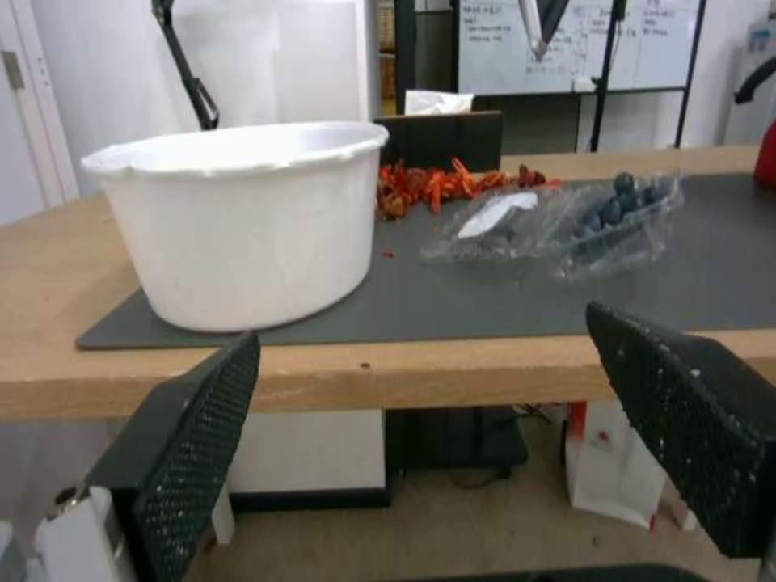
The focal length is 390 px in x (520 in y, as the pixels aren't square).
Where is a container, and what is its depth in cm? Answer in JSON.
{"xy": [246, 223], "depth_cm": 24.4}
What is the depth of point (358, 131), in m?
0.387
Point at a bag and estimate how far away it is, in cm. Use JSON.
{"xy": [615, 478], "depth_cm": 106.0}
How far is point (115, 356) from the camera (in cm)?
26.8
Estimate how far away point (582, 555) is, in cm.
102.0
